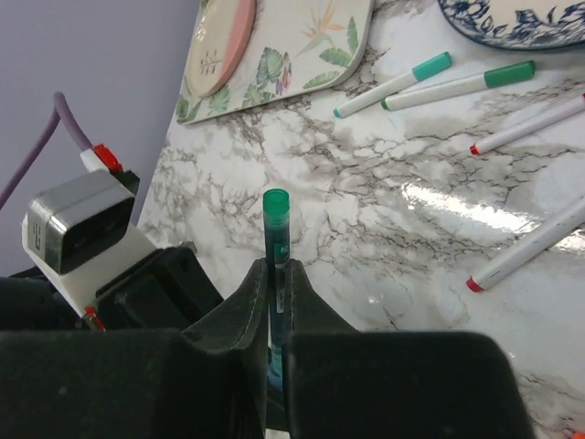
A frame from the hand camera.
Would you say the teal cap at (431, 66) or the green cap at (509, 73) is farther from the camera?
The teal cap.
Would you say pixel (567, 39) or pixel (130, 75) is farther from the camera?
Pixel (130, 75).
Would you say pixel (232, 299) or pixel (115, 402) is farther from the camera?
Pixel (232, 299).
